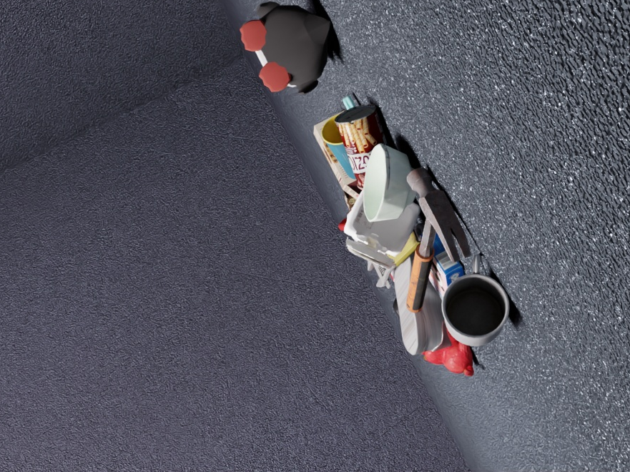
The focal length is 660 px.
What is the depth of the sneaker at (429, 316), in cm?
122.2
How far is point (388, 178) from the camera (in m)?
0.953
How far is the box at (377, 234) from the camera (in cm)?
106.1
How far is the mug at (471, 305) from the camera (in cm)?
86.3
